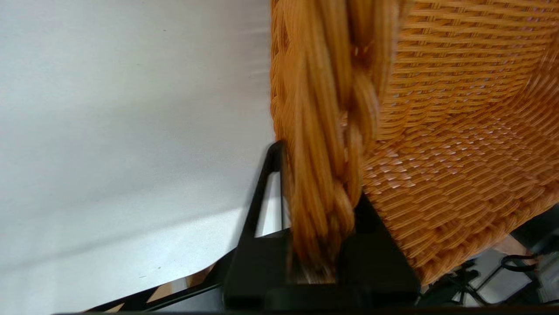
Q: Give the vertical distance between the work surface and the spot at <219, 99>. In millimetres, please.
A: Its height is 0 millimeters.
